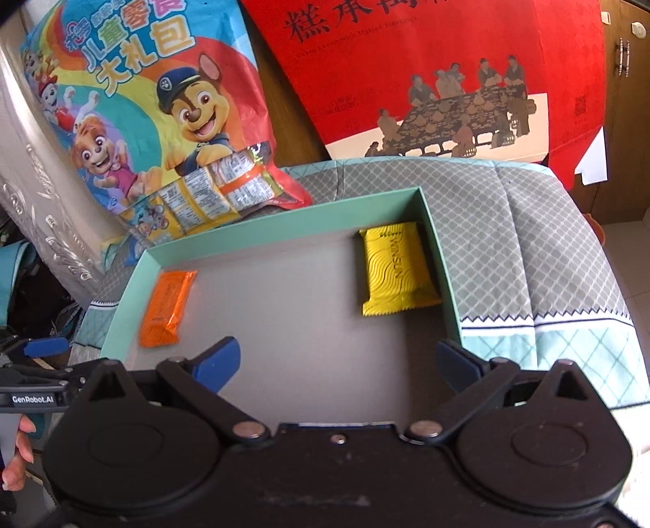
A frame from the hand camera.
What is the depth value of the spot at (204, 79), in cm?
About 32 centimetres.

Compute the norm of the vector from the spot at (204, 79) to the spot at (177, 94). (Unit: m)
Best guess: 0.04 metres.

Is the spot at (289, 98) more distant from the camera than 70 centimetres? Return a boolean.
false

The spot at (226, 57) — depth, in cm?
30 centimetres or so.

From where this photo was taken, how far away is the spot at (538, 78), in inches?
It's 12 inches away.

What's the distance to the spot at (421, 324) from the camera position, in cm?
It's 26 centimetres away.

